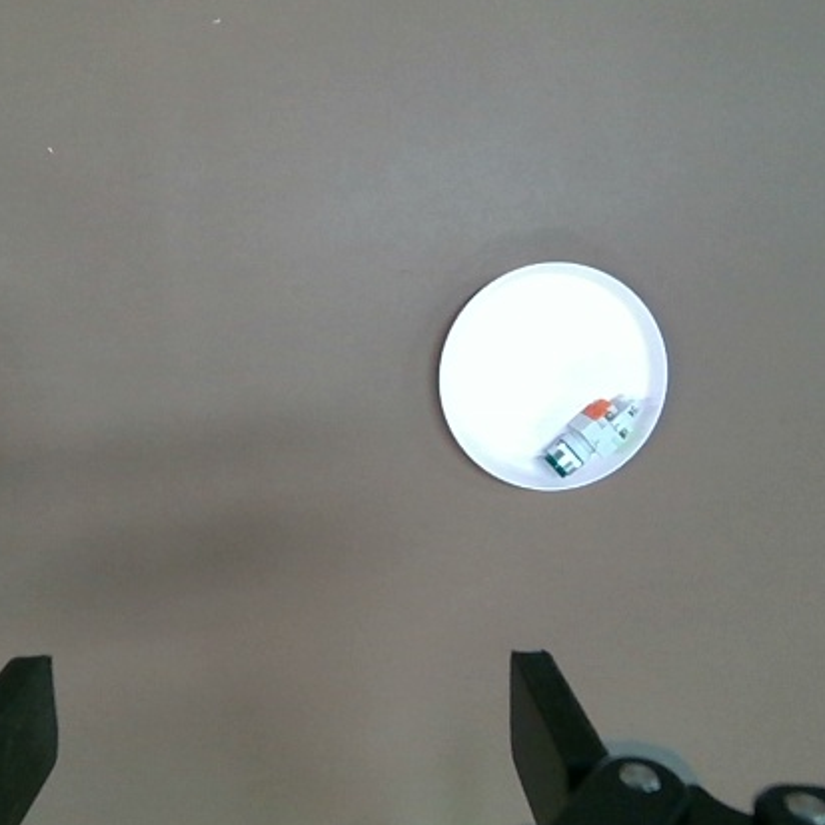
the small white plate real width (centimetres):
18
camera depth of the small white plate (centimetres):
63
